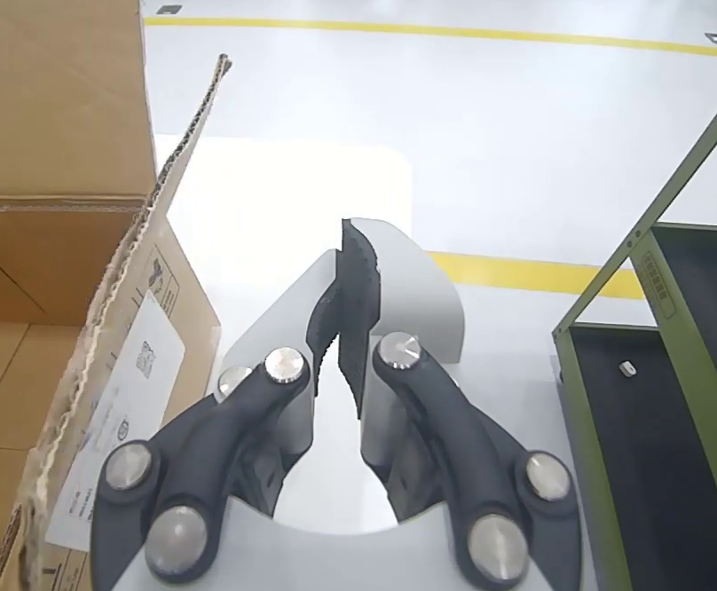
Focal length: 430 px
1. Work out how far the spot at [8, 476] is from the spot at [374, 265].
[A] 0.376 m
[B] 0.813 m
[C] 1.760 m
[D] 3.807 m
[A] 0.376 m
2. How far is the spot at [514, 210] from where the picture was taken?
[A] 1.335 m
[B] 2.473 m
[A] 1.335 m
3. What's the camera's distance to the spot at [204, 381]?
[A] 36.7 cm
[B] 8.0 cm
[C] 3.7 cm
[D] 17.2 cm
[A] 36.7 cm
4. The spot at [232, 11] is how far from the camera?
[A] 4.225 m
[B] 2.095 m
[B] 2.095 m
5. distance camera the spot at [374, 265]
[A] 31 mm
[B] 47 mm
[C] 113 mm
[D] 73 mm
[C] 113 mm
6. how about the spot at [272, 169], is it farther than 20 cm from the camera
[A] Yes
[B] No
[A] Yes
